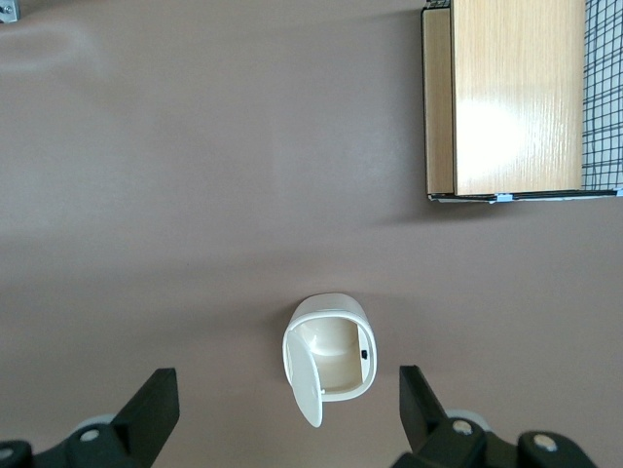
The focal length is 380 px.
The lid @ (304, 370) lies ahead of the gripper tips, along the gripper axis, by 340 millimeters.
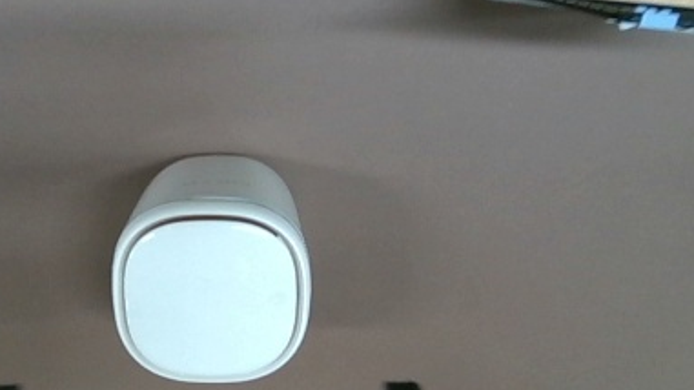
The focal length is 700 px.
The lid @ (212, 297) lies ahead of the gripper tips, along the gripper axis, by 308 millimeters.
